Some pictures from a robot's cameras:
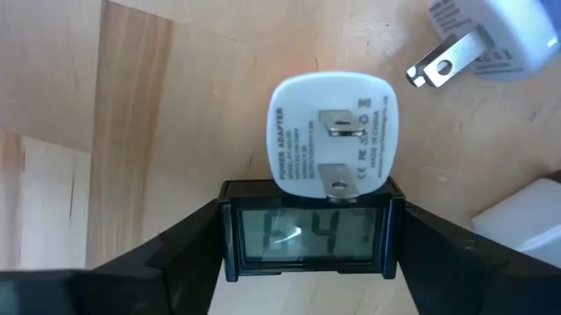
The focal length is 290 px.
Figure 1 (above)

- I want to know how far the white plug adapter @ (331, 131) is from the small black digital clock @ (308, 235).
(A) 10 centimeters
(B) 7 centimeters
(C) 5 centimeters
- C
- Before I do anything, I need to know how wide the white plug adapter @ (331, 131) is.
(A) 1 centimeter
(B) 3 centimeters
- B
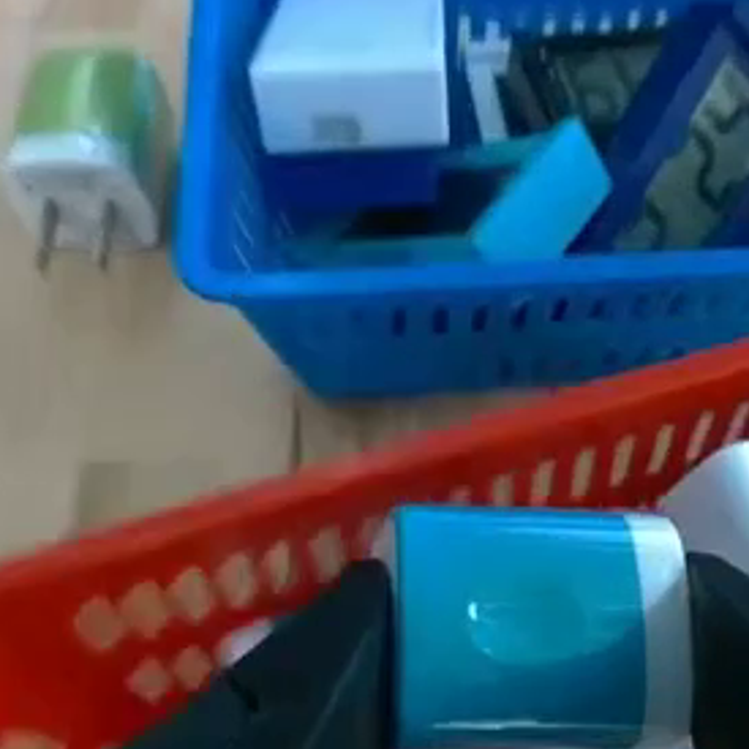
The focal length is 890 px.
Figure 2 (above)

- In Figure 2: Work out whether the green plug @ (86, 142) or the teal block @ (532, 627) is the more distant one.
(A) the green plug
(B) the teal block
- A
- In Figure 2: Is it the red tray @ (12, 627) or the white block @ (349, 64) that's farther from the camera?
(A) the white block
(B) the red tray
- A
